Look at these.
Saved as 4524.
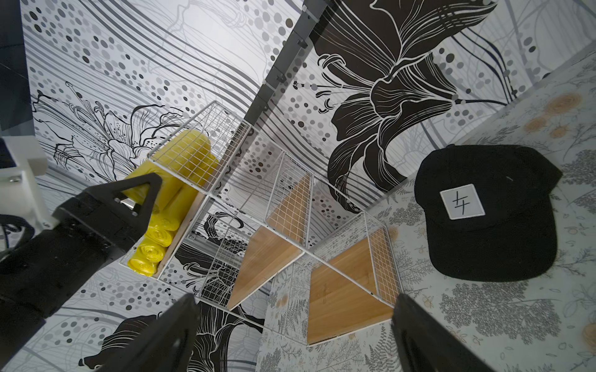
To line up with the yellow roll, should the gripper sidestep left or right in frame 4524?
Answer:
Left
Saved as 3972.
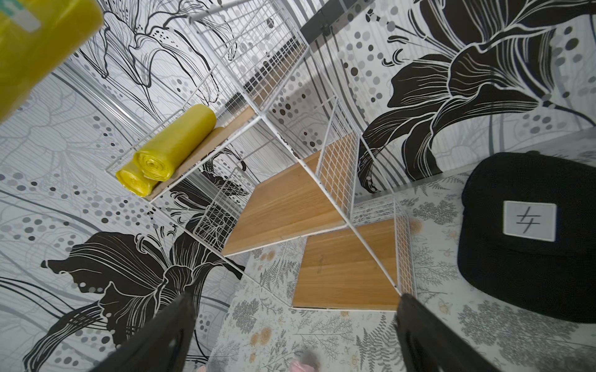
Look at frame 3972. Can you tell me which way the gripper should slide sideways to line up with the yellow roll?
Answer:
Left
